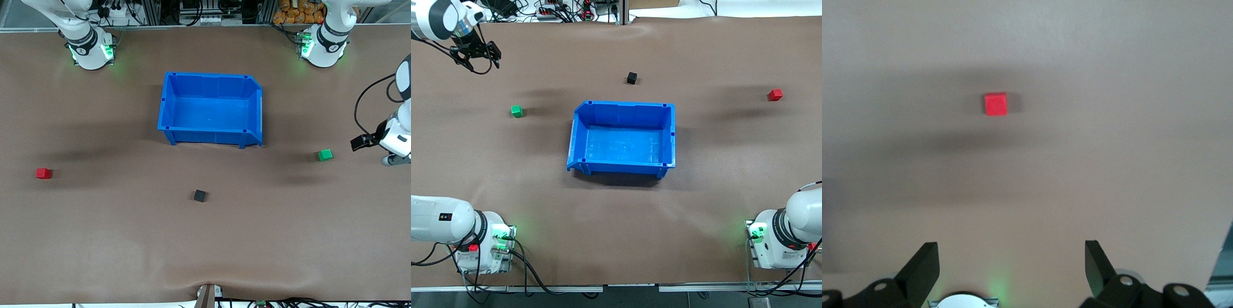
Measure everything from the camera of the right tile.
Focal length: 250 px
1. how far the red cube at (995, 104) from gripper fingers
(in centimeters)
Approx. 31cm
